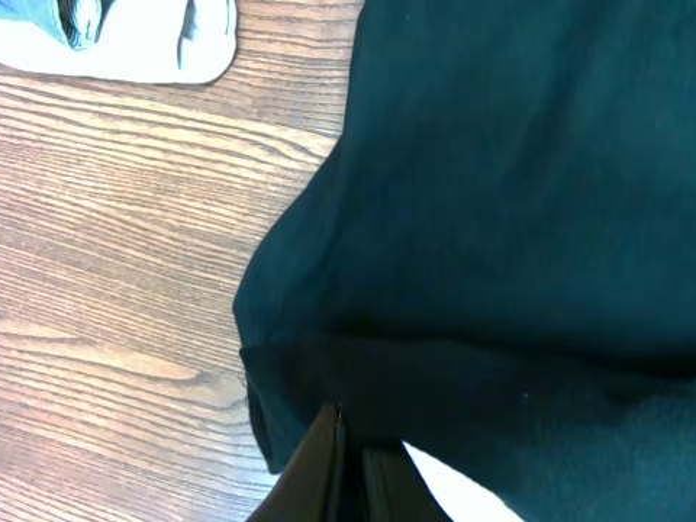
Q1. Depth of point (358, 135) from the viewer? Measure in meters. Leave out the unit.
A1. 0.258

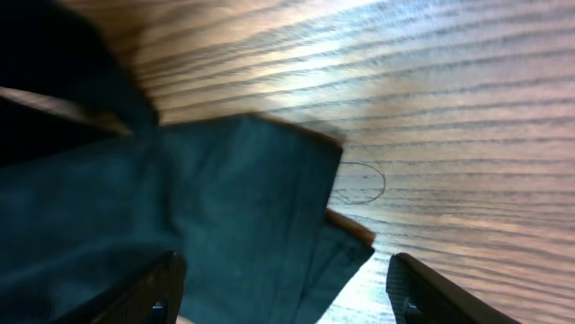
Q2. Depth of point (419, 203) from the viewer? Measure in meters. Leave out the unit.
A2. 0.164

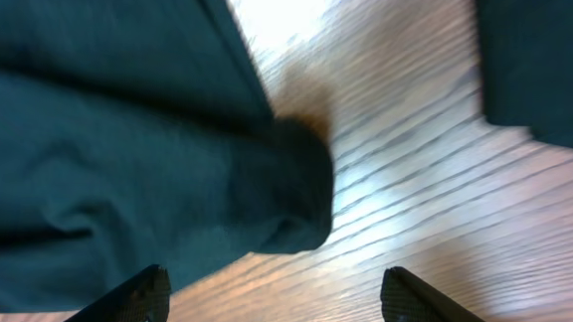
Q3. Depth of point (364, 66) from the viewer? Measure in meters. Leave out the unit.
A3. 0.148

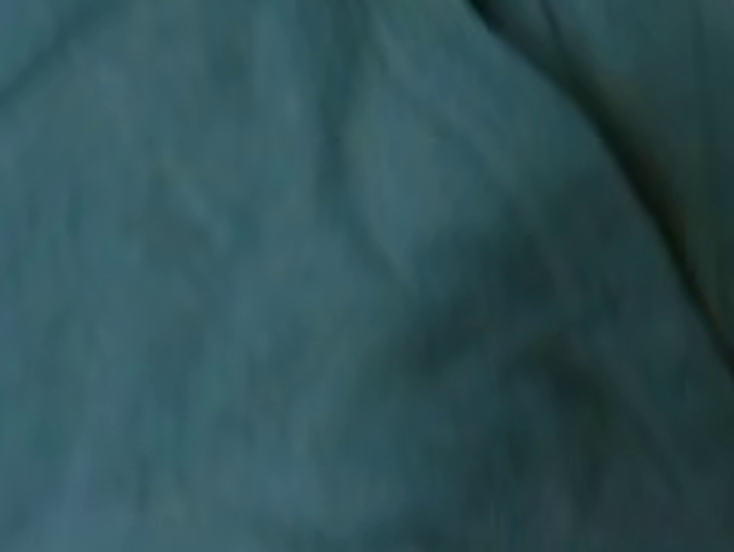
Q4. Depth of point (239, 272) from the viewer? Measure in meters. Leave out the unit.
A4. 0.186

